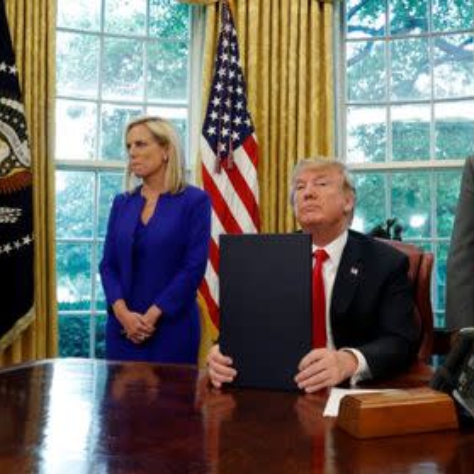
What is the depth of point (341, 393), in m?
1.167
